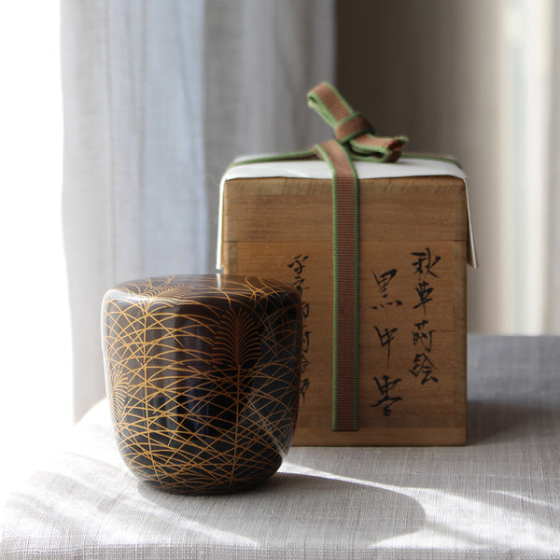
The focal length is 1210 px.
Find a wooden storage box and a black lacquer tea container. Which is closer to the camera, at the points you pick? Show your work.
Wooden storage box: at (386, 290), depth ≈ 46.5 cm
Black lacquer tea container: at (203, 379), depth ≈ 39.8 cm
Compare the depths: 39.8 < 46.5
Answer: black lacquer tea container
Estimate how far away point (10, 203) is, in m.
0.52
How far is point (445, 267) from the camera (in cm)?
46.2
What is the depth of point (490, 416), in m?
0.51
